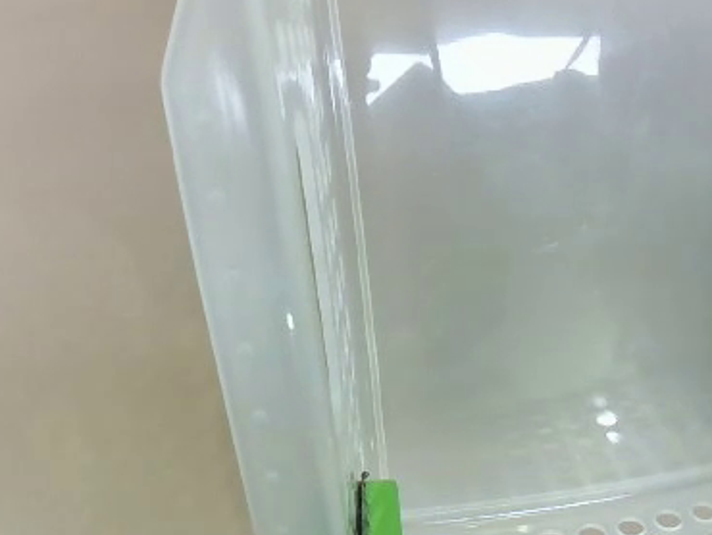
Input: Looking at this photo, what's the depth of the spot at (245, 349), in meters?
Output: approx. 0.088m
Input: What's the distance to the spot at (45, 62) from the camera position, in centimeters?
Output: approx. 17.0cm
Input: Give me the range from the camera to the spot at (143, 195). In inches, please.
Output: approx. 7.1in
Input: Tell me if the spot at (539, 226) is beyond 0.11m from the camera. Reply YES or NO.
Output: YES
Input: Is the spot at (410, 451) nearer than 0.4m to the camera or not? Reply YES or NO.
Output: YES
